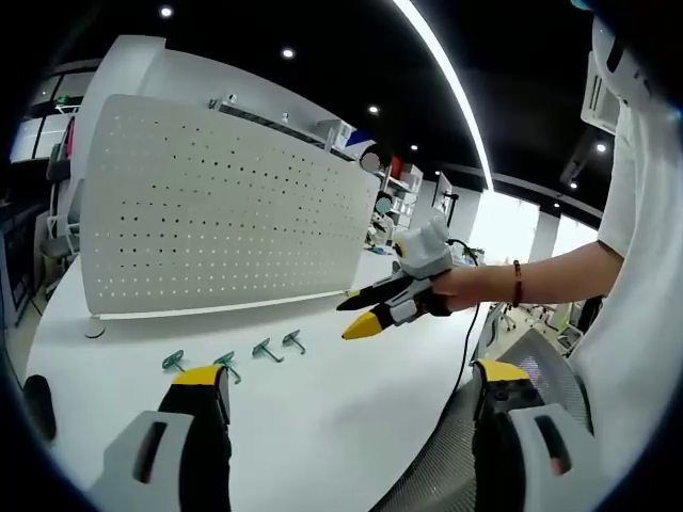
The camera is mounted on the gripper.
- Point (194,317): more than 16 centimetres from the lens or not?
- yes
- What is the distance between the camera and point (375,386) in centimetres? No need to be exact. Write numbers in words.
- thirty-two centimetres
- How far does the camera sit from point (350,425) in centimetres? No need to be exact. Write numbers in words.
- twenty-three centimetres
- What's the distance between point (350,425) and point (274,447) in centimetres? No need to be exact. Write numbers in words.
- ten centimetres
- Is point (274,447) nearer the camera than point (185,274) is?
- yes
